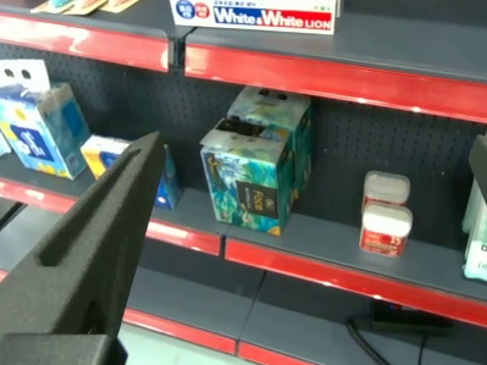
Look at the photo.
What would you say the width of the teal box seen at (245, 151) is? Around 0.144m across.
